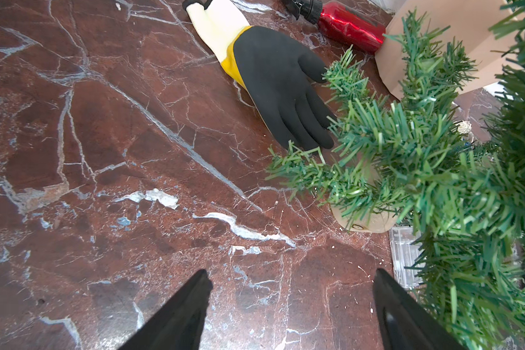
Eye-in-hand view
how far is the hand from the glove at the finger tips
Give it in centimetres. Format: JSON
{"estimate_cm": 24.8}
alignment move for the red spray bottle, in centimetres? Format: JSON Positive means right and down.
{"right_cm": 8.5, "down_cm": -11.6}
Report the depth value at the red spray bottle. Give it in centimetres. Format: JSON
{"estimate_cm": 34.1}
